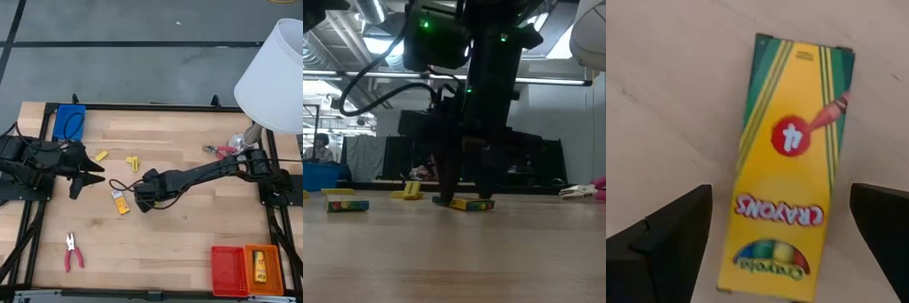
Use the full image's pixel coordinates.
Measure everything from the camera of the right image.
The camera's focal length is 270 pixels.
* **hand move to the crayon box at 790,164 (inches; use signs: + is right and up and forward):** (0.0, 0.6, -0.2)
